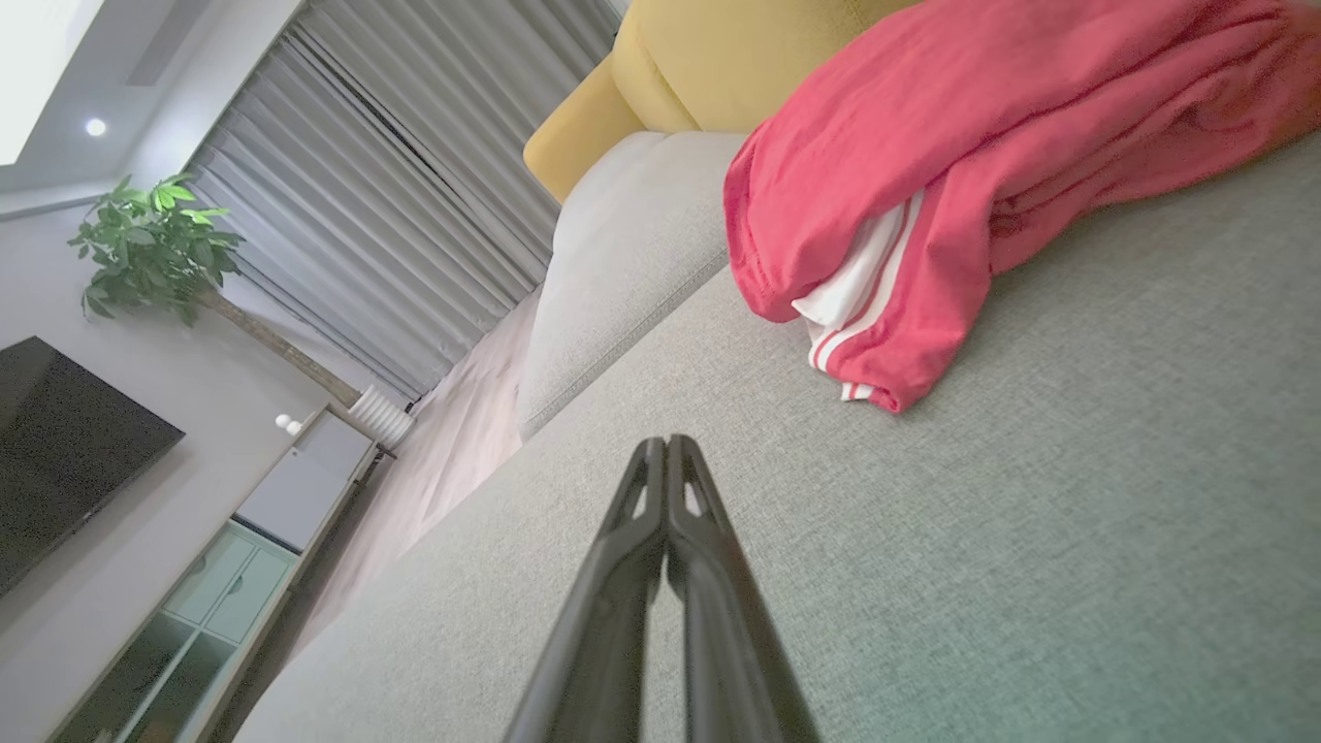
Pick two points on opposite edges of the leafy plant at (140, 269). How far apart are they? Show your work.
Physical span ≈ 77.9 cm
Endpoints: (102, 315), (197, 201)
Apparent span = √((197 - 102)² + (315 - 201)²) = 148 px
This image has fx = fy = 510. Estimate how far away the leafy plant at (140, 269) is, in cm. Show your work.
Depth = focal length · physical span / apparent span = 510 · 77.9 / 148 = 268.4 cm
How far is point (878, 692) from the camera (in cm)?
14.2
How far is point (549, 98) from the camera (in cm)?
311.8
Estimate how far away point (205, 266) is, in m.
2.625
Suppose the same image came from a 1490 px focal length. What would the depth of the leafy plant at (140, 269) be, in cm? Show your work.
Depth = focal length · physical span / apparent span = 1490 · 77.9 / 148 = 784.3 cm
